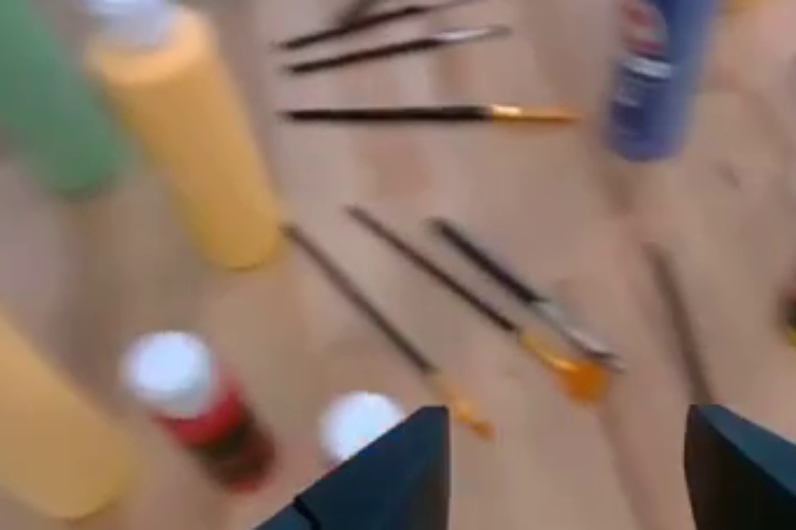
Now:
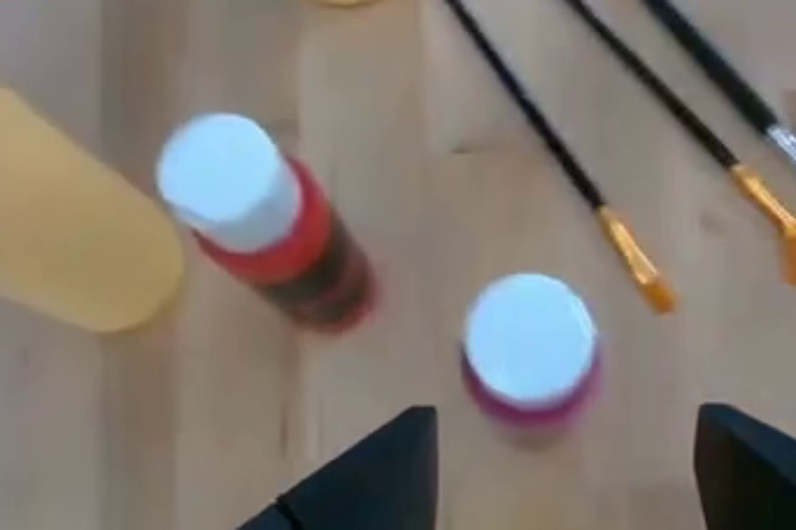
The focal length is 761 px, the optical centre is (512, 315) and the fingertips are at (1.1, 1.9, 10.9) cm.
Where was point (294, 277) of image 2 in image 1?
[222, 437]
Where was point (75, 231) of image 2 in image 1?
[62, 428]
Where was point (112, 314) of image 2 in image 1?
[78, 500]
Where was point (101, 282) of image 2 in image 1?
[74, 469]
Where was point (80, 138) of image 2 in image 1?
[58, 374]
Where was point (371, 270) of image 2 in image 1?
[275, 438]
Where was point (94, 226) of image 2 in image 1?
[73, 425]
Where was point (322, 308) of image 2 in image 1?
[242, 462]
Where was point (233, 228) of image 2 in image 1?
[179, 398]
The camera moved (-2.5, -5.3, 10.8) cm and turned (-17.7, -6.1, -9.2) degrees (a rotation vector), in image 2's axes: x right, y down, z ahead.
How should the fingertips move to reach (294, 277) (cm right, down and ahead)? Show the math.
Same point in image 1: (222, 437)
Lens distortion: small
With the camera's turn undone = (222, 437) rotated by (17.7, 6.1, 9.2) degrees = (313, 160)
Disparity in y = 160 - 277 = -117 px
Pixels from centre = 160 - 315 = -155 px
Depth = (focal length * move down - pixels from centre * move ahead) / disparity = (761 * (-5.3) - (-155) * 10.8) / (-117) = (-4033.3 - (-1674)) / (-117) = -2359.3 / (-117) = 20.2 cm
Right of the camera = (x - centre x) * depth / focal length = (294 - 512) * 20.2 / 761 = -5.8 cm
Down from the camera = (y - centre y) * depth / focal length = (277 - 315) * 20.2 / 761 = -1.0 cm
From the fingertips = (right, down, depth) - fingertips = (-5.8, -1.0, 20.2) - (1.1, 1.9, 10.9) = (-6.9, -2.9, 9.3) cm
Between the fingers? no
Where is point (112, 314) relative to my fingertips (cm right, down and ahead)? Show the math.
Same point in image 1: (78, 500)
Lens distortion: small
With the camera's turn undone = (78, 500) rotated by (17.7, 6.1, 9.2) degrees = (180, 198)
Disparity in y = 198 - 314 = -116 px
Pixels from centre = 198 - 315 = -117 px
Depth = (focal length * move down - pixels from centre * move ahead) / disparity = (761 * (-5.3) - (-117) * 10.8) / (-116) = (-4033.3 - (-1263.6)) / (-116) = -2769.7 / (-116) = 23.9 cm
Right of the camera = (x - centre x) * depth / focal length = (112 - 512) * 23.9 / 761 = -12.6 cm
Down from the camera = (y - centre y) * depth / focal length = (314 - 315) * 23.9 / 761 = 0.0 cm
From the fingertips = (right, down, depth) - fingertips = (-12.6, 0.0, 23.9) - (1.1, 1.9, 10.9) = (-13.7, -1.9, 13.0) cm
Between the fingers? no
